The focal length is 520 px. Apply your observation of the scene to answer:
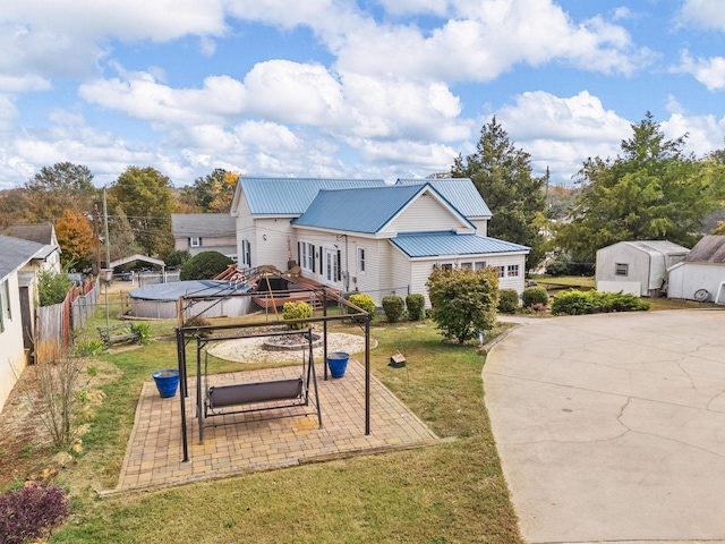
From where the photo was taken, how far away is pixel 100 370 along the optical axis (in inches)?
480

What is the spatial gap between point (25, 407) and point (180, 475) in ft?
15.3

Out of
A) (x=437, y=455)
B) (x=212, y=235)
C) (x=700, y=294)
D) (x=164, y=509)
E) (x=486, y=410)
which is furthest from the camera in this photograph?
(x=212, y=235)

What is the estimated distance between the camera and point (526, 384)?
427 inches

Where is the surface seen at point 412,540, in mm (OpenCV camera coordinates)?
(532, 2826, 5500)

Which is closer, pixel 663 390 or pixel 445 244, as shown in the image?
pixel 663 390

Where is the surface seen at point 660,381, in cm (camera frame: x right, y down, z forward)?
(628, 230, 1098)

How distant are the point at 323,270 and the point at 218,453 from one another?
20.6 metres

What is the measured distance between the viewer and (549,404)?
31.7ft

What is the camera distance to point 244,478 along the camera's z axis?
6844mm

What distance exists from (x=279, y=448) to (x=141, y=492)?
1988mm

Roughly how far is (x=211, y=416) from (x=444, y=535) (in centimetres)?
458

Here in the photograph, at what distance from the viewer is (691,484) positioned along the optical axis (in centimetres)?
665

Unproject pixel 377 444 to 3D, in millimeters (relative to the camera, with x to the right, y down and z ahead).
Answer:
(231, 2609, 7875)

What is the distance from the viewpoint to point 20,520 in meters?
5.08

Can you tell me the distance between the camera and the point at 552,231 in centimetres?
3447

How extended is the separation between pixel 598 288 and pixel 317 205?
1587 centimetres

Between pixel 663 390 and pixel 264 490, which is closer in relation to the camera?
pixel 264 490

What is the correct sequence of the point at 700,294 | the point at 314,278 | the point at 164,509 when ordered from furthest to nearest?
the point at 314,278 → the point at 700,294 → the point at 164,509

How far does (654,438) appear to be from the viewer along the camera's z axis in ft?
26.5

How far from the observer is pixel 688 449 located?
7680 millimetres

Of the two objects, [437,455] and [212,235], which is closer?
[437,455]

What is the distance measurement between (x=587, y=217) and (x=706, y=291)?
427 inches
